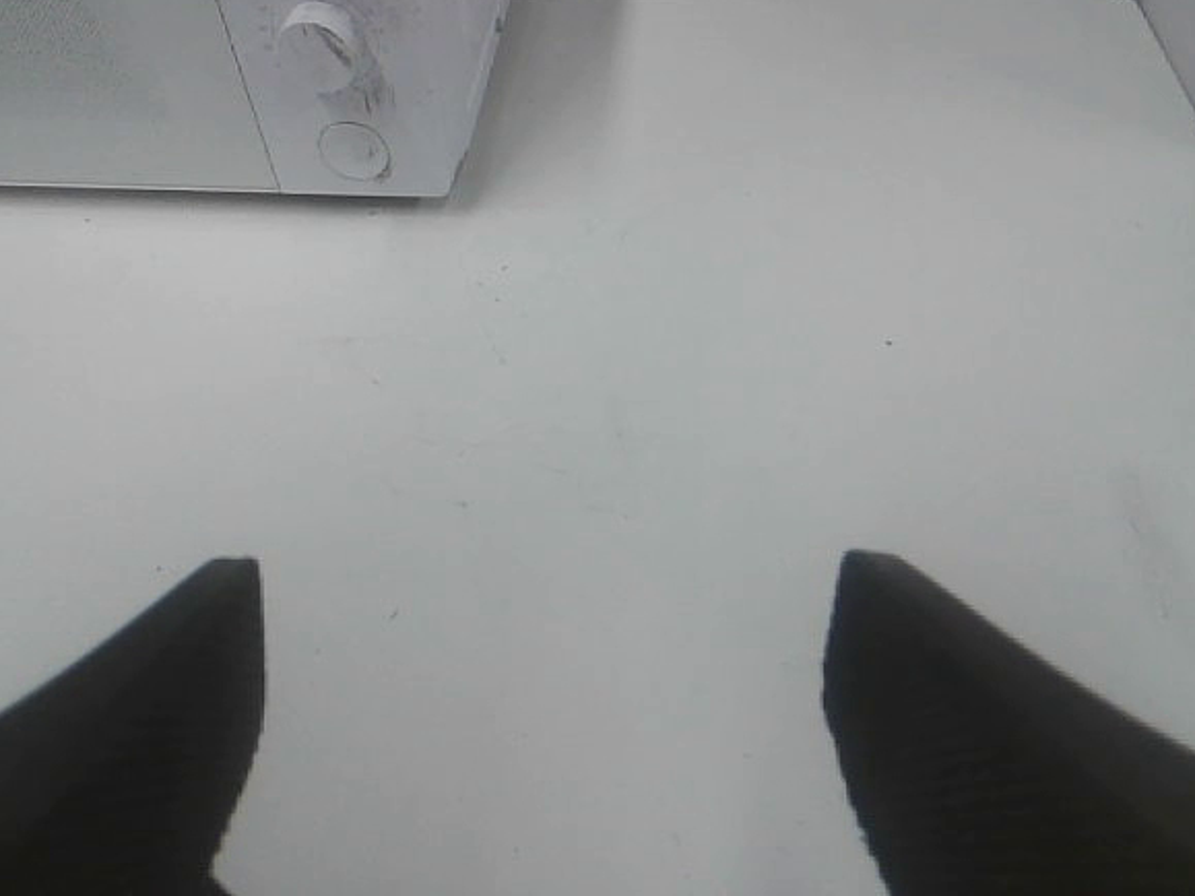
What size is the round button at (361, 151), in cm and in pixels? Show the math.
Physical size ≈ 3.5 cm
Edges: (320, 151), (389, 151)
Size in pixels = 389 − 320 = 69 px
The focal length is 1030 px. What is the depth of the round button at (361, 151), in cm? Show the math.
Depth = focal length × physical size / size in pixels = 1030 × 3.5 / 69 = 52.2 cm
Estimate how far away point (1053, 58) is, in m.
0.617
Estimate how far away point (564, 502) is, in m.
0.423
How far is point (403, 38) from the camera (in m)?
0.472
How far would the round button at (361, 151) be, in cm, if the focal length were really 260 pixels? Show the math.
Depth = focal length × physical size / size in pixels = 260 × 3.5 / 69 = 13.2 cm
